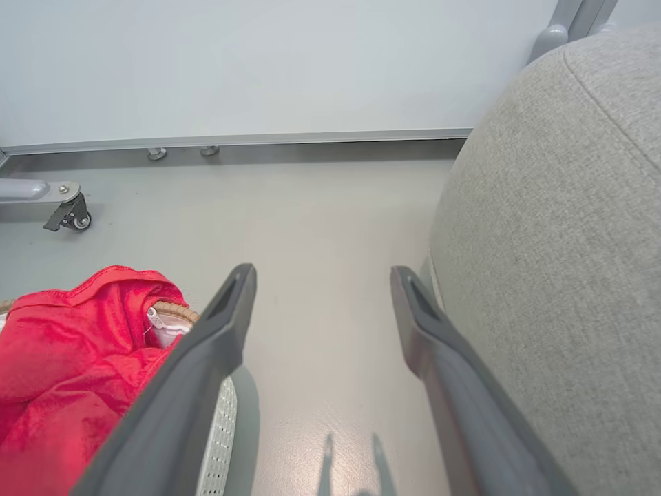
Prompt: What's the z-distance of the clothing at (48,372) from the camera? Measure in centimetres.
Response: Approx. 25.7 cm.

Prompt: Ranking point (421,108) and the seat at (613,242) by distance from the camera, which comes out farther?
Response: Point (421,108).

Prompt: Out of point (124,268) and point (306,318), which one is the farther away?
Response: Point (306,318).

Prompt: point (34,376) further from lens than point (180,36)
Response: No.

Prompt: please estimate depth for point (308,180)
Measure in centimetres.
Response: Approx. 62.2 cm.

